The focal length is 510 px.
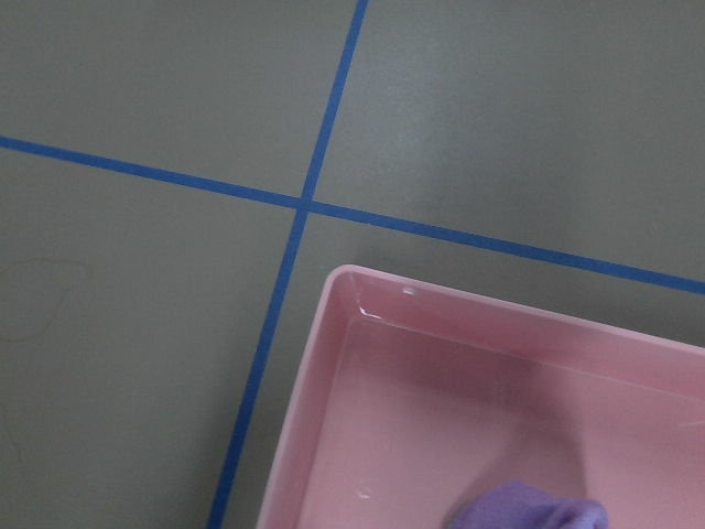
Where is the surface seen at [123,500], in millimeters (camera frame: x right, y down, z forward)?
(-164, 170, 363)

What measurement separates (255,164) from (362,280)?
7.22 inches

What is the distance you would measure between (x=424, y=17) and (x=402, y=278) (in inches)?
11.87

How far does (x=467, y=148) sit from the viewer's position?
43.6 cm

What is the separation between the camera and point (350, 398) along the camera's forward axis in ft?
1.23

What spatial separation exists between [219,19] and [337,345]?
1.090ft

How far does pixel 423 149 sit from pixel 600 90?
0.17 m

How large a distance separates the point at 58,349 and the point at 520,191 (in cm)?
39.1

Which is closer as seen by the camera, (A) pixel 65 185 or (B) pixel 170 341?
(B) pixel 170 341

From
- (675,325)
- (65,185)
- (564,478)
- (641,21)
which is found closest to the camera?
(564,478)

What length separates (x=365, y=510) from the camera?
35.4cm

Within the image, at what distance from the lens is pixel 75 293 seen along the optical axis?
0.41m

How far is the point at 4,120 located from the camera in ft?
1.50

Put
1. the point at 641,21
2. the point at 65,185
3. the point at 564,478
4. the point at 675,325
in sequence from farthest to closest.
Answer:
the point at 641,21 > the point at 65,185 > the point at 675,325 > the point at 564,478

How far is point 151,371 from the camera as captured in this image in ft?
1.28

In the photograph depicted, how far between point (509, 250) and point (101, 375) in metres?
0.33

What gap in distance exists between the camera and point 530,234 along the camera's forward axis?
0.41m

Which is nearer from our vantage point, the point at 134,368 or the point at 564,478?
the point at 564,478

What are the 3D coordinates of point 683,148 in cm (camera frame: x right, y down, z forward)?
(27.9, -9.7, 43.0)

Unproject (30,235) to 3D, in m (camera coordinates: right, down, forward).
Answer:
(-0.270, -0.023, 0.425)

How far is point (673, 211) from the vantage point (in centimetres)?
41.4

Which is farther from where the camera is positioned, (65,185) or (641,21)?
(641,21)

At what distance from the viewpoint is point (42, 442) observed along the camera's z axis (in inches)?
14.82
